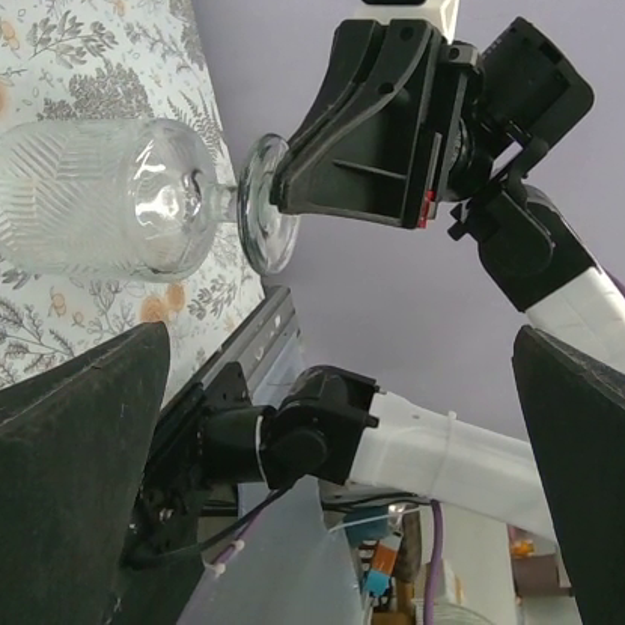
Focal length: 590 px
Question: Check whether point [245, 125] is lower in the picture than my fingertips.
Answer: no

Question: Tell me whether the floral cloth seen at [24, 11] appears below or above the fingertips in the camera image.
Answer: above

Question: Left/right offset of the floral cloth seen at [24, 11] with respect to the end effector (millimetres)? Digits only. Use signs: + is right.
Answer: -204

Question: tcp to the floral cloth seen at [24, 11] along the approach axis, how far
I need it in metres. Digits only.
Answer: 0.278

